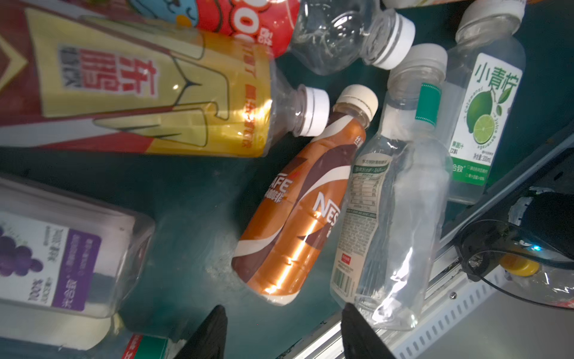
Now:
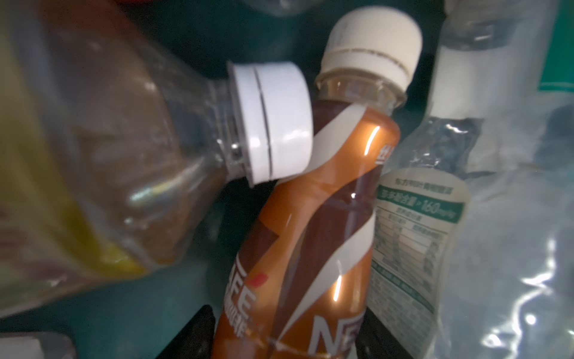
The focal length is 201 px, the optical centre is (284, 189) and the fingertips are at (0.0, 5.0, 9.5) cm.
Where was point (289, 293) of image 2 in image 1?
[309, 180]
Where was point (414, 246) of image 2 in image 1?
[368, 186]
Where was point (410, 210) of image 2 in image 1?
[368, 173]
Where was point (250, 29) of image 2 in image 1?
[307, 77]
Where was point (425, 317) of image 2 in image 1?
[372, 222]
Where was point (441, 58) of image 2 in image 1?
[385, 108]
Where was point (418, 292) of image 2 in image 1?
[370, 212]
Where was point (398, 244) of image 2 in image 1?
[362, 189]
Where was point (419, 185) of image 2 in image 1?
[373, 162]
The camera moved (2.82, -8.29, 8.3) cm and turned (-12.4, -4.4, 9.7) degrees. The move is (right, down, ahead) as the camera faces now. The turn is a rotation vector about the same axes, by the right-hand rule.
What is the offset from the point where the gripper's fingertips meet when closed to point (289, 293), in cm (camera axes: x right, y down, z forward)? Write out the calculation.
Match in image 1: (309, 180)
Lens distortion: small
With the camera's turn undone = (309, 180) rotated by (12.4, 4.4, -9.7) degrees = (320, 129)
Disparity in y = 129 − 293 = -164 px
Pixels from centre = 129 − 189 = -60 px
Depth = (focal length × move down − pixels from centre × move ahead) / disparity = (201 × (-8.29) − (-60) × 8.3) / (-164) = (-1666.29 − (-498)) / (-164) = -1168.29 / (-164) = 7.1 cm
Right of the camera ≈ 0.2 cm
Down from the camera ≈ 3.5 cm
From the fingertips = (right, down, depth) − fingertips = (0.2, 3.5, 7.1) − (0.0, 5.0, 9.5) = (0.2, -1.5, -2.4) cm
Between the fingers? no
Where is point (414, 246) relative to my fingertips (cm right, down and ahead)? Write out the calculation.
Match in image 1: (368, 186)
Lens distortion: small
With the camera's turn undone = (368, 186) rotated by (12.4, 4.4, -9.7) degrees = (384, 124)
Disparity in y = 124 − 246 = -122 px
Pixels from centre = 124 − 189 = -65 px
Depth = (focal length × move down − pixels from centre × move ahead) / disparity = (201 × (-8.29) − (-65) × 8.3) / (-122) = (-1666.29 − (-539.5)) / (-122) = -1126.79 / (-122) = 9.2 cm
Right of the camera = (x − centre x) × depth / focal length = (414 − 284) × 9.2 / 201 = 6.0 cm
Down from the camera = (y − centre y) × depth / focal length = (246 − 189) × 9.2 / 201 = 2.6 cm
From the fingertips = (right, down, depth) − fingertips = (6.0, 2.6, 9.2) − (0.0, 5.0, 9.5) = (6.0, -2.4, -0.3) cm
Between the fingers? no
